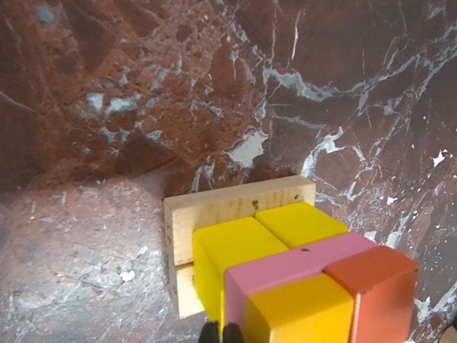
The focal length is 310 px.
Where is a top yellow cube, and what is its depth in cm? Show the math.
Position in the image: (238, 242)
Endpoints: (197, 294), (257, 221)
Span in pixels = √((257 - 197)² + (294 - 221)²) = 94 px
Physical span ≈ 3.8 cm
Depth = focal length × physical span / span in pixels = 310 × 3.8 / 94 = 12.5 cm
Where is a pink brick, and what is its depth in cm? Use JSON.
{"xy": [300, 263], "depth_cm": 10.7}
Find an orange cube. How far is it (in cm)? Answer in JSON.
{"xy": [377, 275], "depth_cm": 10.2}
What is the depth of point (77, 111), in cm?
11.7
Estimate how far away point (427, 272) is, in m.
0.255
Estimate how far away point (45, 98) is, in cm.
11.2
